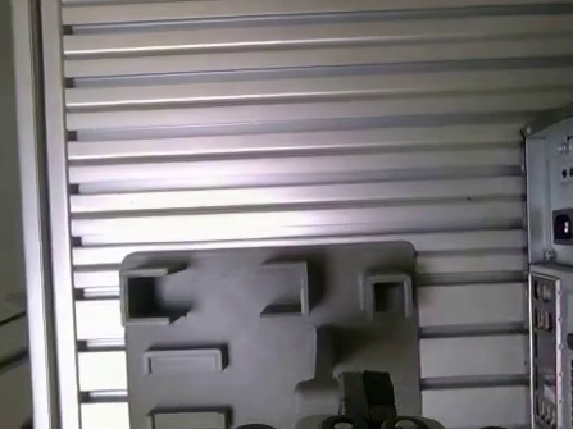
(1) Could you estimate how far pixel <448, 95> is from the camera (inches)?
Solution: 15
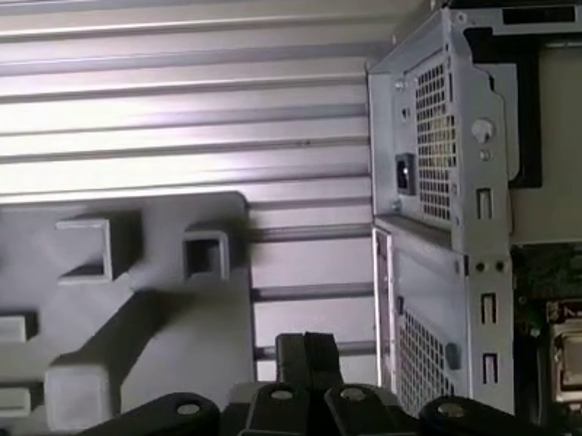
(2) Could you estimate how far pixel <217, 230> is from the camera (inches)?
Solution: 13
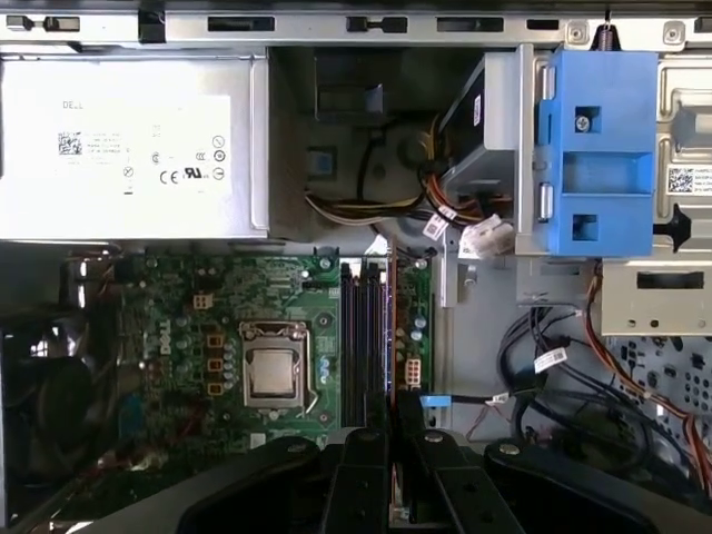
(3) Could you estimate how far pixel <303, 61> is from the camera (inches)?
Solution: 8
